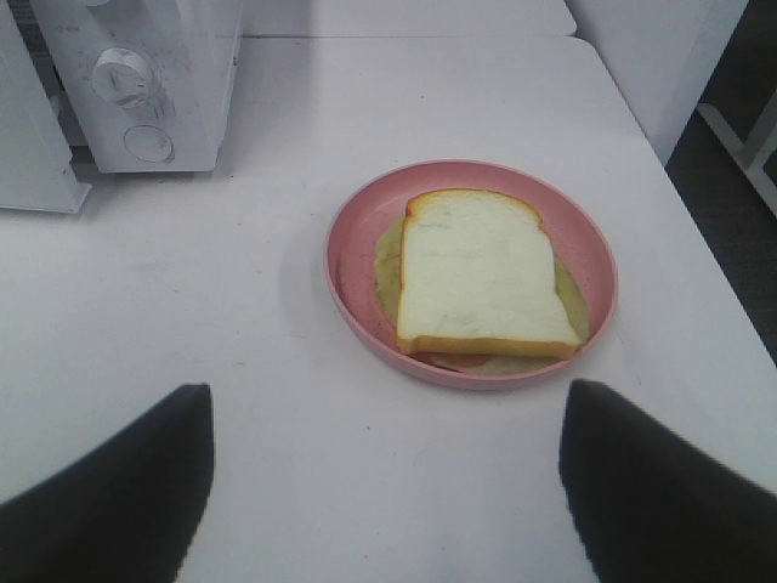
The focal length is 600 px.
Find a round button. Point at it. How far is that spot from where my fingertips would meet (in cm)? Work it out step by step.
Where the fingertips would meet: pixel (389, 426), depth ≈ 12.0 cm
Round button: pixel (147, 142), depth ≈ 47.8 cm
Ahead = object depth - fingertip depth = 47.8 - 12.0 = 35.8 cm
Right of the fingertips ≈ -18.9 cm
Down from the fingertips ≈ -12.9 cm
Total distance = √(ahead² + right² + down²) = √(35.8² + (-18.9)² + (-12.9)²) = 42.5 cm
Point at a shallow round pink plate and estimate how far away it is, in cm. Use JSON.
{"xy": [370, 211], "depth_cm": 48.5}
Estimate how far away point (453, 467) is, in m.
0.37
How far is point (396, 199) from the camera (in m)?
0.49
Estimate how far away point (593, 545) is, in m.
0.11
